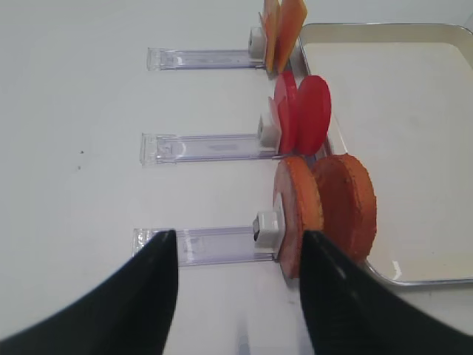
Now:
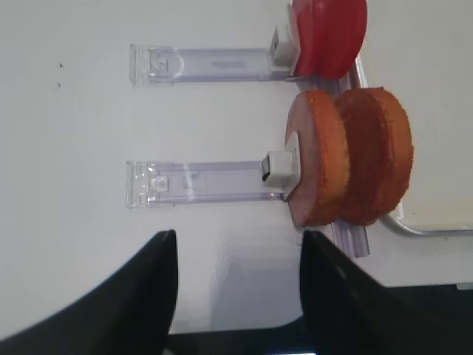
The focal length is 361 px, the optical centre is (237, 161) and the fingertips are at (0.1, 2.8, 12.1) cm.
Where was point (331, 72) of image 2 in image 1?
[308, 149]
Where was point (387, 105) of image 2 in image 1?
[350, 165]
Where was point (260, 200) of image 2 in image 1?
[254, 260]
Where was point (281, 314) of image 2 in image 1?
out of view
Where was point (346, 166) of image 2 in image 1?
[320, 213]
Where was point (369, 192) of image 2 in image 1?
[345, 240]
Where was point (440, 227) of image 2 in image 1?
[422, 281]
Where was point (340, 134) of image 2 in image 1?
[312, 187]
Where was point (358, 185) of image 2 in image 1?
[336, 236]
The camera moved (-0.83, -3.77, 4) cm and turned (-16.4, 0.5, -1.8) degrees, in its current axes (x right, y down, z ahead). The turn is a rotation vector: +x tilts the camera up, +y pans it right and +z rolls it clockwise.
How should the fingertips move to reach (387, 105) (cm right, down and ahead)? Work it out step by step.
Match in image 1: (350, 165)
Lens distortion: small
With the camera's turn undone = (350, 165) rotated by (16.4, -0.5, 1.8) degrees = (352, 63)
Shift in y = 63 - 105 = -42 px
Pixels from centre = 63 - 161 = -98 px
Depth = (focal length × move down - pixels from centre × move ahead) / shift = (361 × (-3.77) - (-98) × 4) / (-42) = (-1360.97 - (-392)) / (-42) = -968.97 / (-42) = 23.1 cm
Right of the camera = (x - centre x) × depth / focal length = (387 - 237) × 23.1 / 361 = 9.6 cm
Down from the camera = (y - centre y) × depth / focal length = (105 - 161) × 23.1 / 361 = -3.6 cm
Offset = (right, down, depth) - fingertips = (9.6, -3.6, 23.1) - (0.1, 2.8, 12.1) = (9.5, -6.4, 11.0) cm
Would the fingertips close on that exact spot? no
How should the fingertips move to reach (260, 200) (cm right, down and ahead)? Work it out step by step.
Match in image 1: (254, 260)
Lens distortion: small
With the camera's turn undone = (254, 260) rotated by (16.4, -0.5, 1.8) degrees = (249, 155)
Shift in y = 155 - 200 = -45 px
Pixels from centre = 155 - 161 = -6 px
Depth = (focal length × move down - pixels from centre × move ahead) / shift = (361 × (-3.77) - (-6) × 4) / (-45) = (-1360.97 - (-24)) / (-45) = -1336.97 / (-45) = 29.7 cm
Right of the camera = (x - centre x) × depth / focal length = (260 - 237) × 29.7 / 361 = 1.9 cm
Down from the camera = (y - centre y) × depth / focal length = (200 - 161) × 29.7 / 361 = 3.2 cm
Offset = (right, down, depth) - fingertips = (1.9, 3.2, 29.7) - (0.1, 2.8, 12.1) = (1.8, 0.4, 17.6) cm
Would the fingertips close on that exact spot? no
